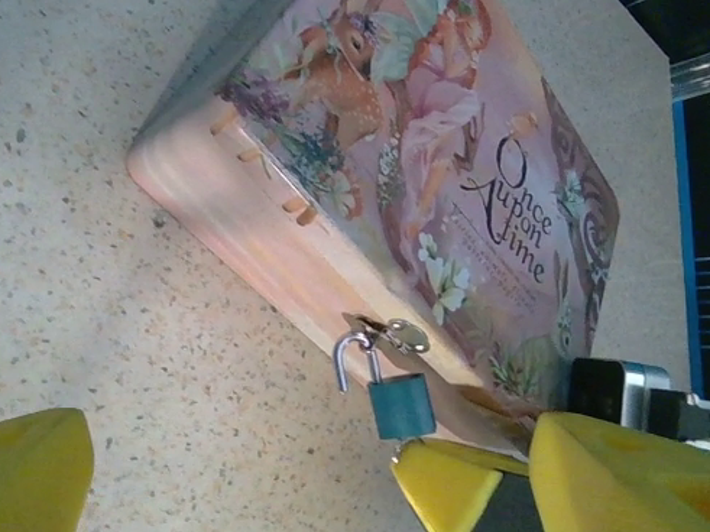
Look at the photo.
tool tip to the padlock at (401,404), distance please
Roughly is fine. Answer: 145 mm, roughly.
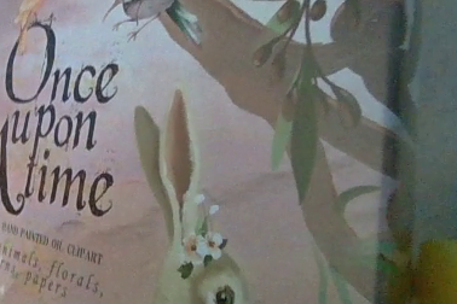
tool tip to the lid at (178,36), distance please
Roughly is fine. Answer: 49 mm, roughly.
